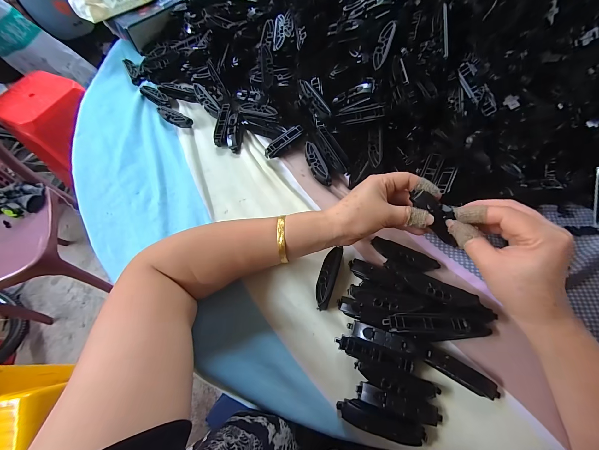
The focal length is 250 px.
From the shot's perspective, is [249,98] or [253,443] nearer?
[253,443]

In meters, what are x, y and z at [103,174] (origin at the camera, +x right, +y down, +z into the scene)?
(-0.312, -0.080, 0.401)

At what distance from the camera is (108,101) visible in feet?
1.588

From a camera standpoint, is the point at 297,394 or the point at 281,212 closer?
the point at 297,394

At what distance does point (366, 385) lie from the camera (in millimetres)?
252

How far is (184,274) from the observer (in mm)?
256

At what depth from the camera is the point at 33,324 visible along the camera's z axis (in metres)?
1.222

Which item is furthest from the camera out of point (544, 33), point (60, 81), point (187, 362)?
point (60, 81)

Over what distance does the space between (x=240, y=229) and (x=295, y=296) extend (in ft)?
0.342

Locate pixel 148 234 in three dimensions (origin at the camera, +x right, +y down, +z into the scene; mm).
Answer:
(-210, 14, 350)

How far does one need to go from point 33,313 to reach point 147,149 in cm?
144.8

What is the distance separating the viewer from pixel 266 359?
0.923 feet

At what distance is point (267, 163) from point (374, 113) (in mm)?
168

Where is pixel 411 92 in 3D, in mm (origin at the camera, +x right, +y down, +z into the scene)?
(139, -165, 314)

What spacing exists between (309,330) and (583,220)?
0.374 metres

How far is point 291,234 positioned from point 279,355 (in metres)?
0.137

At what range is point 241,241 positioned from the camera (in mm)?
273

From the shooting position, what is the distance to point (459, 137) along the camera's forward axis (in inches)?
12.02

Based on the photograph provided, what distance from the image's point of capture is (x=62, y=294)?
126.8cm

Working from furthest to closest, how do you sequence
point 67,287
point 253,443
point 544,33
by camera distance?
point 67,287 → point 544,33 → point 253,443

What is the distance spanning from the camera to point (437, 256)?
31.3 cm

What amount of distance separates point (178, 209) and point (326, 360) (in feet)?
0.918

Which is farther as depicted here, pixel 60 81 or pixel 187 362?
pixel 60 81
